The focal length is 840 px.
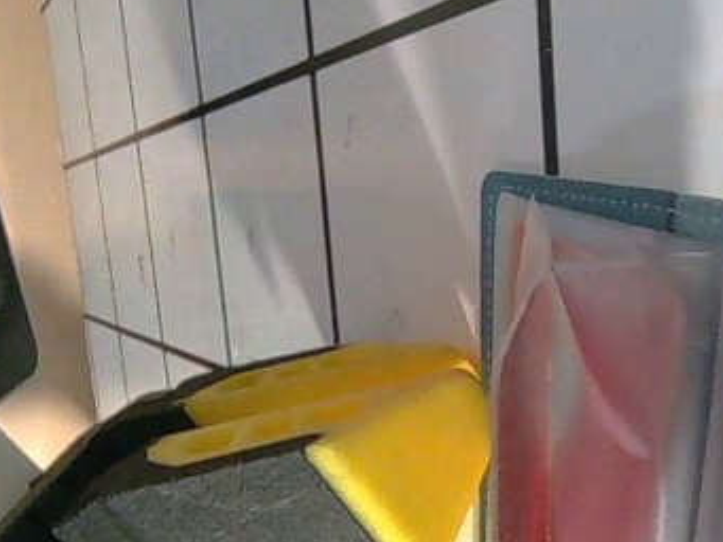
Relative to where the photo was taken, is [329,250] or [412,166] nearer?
[412,166]

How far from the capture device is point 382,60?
205 mm

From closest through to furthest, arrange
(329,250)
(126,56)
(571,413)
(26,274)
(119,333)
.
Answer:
1. (571,413)
2. (329,250)
3. (126,56)
4. (119,333)
5. (26,274)

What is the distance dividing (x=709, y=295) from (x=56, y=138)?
0.635 m

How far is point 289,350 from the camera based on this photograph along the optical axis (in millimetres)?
279

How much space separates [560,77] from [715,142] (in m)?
0.037

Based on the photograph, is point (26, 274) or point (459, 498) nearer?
point (459, 498)

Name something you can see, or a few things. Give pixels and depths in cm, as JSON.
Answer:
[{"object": "pink-red credit card", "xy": [601, 445], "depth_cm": 13.5}]

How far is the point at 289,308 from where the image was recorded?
0.275 meters

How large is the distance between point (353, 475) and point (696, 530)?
0.183 feet

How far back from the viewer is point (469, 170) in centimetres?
17.7

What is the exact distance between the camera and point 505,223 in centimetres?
16.4

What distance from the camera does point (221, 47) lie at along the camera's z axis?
0.303 m

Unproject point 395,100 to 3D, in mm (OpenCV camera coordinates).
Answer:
(8, -40, 201)

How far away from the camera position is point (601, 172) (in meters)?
0.142

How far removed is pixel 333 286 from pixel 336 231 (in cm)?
1.6

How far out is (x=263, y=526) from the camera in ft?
0.458

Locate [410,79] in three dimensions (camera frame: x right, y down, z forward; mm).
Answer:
(11, -43, 195)
